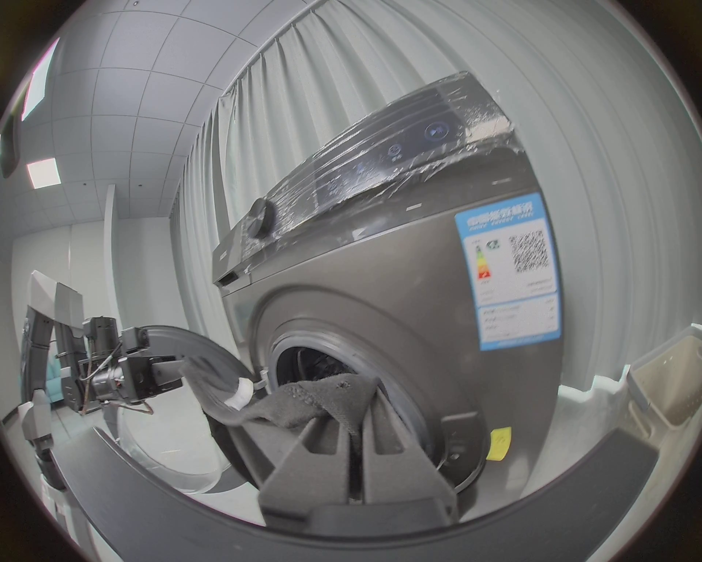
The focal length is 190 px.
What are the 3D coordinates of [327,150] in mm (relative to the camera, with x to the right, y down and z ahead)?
(-26, -142, 182)

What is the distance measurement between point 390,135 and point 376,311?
16.3cm

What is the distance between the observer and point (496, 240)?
0.374 ft

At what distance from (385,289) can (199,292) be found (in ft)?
7.700

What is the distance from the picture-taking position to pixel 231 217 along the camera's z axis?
1216 mm

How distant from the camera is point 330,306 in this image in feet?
0.733

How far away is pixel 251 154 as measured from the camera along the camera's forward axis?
1100 millimetres

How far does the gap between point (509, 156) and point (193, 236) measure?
2377 millimetres

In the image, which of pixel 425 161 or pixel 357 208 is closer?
pixel 425 161

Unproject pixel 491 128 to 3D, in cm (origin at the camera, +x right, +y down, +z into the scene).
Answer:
(9.7, -10.5, 9.0)

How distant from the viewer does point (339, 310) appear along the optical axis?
217 millimetres

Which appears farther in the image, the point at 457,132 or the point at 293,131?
the point at 293,131

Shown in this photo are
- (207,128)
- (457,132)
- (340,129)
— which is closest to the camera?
(457,132)

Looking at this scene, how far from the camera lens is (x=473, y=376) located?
0.454 feet

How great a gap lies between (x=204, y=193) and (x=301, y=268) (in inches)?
72.36

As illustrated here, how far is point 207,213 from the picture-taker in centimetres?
132.9

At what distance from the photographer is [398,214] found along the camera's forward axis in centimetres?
14.9
